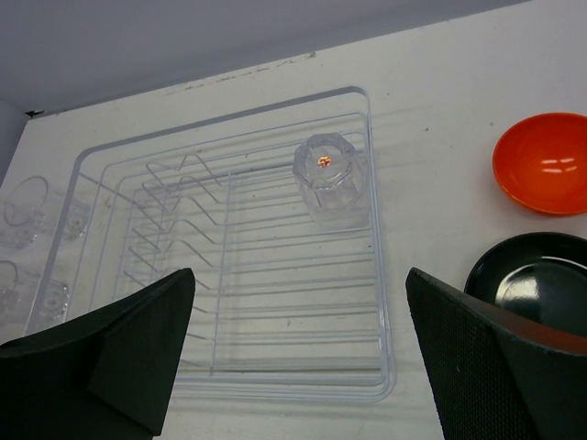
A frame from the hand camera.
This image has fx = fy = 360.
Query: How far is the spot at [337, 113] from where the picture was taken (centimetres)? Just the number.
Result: 51.5
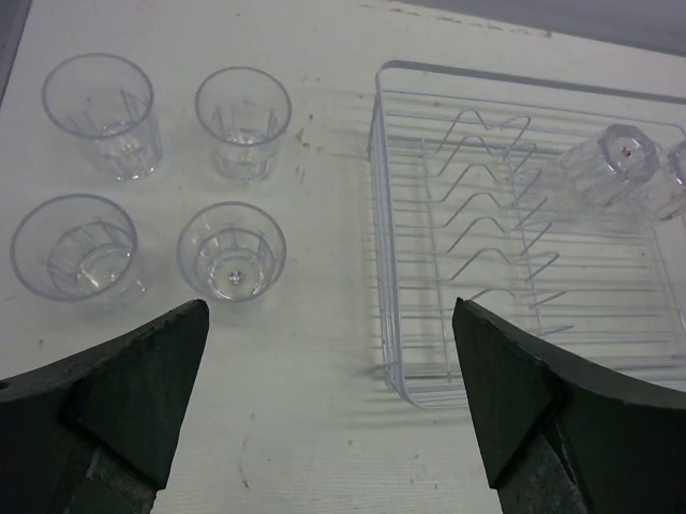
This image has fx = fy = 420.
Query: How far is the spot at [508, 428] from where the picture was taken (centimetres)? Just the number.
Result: 10.1
